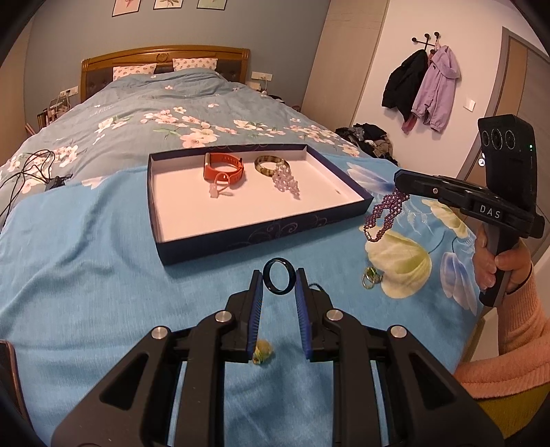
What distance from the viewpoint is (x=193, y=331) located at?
68mm

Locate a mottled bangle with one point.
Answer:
(270, 164)

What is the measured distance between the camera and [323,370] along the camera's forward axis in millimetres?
136

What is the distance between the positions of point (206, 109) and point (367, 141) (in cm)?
127.7

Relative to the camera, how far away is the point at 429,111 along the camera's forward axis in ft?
3.555

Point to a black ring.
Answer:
[279,281]

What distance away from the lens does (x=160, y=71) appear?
137.6cm

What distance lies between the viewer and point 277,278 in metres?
0.196

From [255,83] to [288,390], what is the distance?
2595mm

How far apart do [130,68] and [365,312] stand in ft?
7.437

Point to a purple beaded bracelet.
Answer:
(385, 215)

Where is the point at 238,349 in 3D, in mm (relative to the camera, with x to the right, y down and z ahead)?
(-14, 46, 66)

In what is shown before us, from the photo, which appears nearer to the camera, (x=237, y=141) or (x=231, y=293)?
(x=231, y=293)

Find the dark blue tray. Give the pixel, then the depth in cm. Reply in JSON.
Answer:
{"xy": [241, 241], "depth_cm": 20.9}

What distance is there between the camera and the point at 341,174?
1.148 ft

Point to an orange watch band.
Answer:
(223, 169)

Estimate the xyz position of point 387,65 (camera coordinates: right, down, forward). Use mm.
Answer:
(1000, -1420, 1336)

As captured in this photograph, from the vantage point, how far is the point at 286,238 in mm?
242

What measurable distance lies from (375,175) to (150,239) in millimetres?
471

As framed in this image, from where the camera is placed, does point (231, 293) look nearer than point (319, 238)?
Yes

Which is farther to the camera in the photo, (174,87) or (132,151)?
(174,87)

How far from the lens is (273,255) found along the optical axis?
21.9 centimetres
